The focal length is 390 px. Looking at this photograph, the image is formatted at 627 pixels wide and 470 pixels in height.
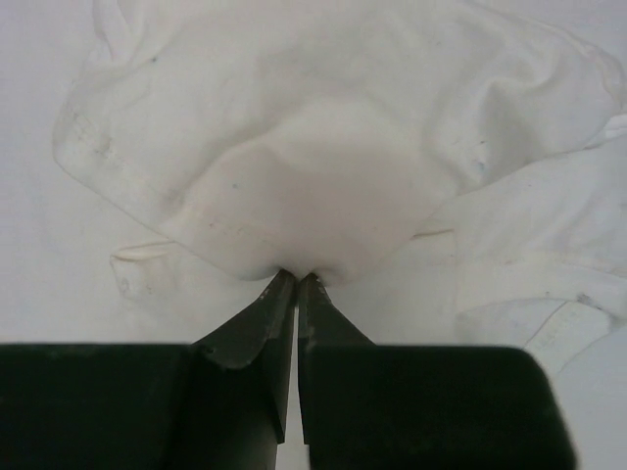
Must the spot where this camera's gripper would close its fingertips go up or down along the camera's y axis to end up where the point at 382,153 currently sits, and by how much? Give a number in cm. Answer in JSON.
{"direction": "up", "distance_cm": 5.9}

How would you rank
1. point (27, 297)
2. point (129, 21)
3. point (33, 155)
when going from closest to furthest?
point (129, 21), point (33, 155), point (27, 297)

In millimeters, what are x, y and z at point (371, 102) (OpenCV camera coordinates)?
(27, -64, 176)

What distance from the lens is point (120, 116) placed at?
18.4 cm

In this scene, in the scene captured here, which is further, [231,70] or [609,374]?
[609,374]

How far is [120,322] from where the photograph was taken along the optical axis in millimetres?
226

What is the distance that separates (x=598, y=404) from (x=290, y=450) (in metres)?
0.205

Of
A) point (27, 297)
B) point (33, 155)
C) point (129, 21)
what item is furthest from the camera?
point (27, 297)

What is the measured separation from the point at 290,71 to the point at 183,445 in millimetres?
162

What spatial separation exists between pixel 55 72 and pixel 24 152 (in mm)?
44

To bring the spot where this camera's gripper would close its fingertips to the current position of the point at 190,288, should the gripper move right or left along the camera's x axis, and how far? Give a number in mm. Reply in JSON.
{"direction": "left", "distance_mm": 64}

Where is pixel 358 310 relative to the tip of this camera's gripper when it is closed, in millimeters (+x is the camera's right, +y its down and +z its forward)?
(32, 24, 74)

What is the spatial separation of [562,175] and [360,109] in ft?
0.370

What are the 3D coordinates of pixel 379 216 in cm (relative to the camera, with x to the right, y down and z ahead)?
(3.4, -1.2, 19.7)

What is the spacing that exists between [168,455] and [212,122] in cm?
16.8

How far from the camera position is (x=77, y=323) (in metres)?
0.227

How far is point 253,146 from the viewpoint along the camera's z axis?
0.185 metres

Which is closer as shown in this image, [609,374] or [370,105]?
[370,105]

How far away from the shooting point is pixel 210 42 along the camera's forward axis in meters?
0.167

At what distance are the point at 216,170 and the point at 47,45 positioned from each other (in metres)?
0.095

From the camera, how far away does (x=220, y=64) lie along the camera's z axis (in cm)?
16.9

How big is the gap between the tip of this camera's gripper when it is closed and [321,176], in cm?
6.3

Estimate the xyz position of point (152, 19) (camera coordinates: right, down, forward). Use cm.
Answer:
(-7.1, -9.8, 16.7)

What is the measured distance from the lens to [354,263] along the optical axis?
0.681ft

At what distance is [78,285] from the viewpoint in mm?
218

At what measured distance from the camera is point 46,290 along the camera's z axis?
8.65 inches

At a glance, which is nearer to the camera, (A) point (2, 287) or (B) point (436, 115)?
(B) point (436, 115)
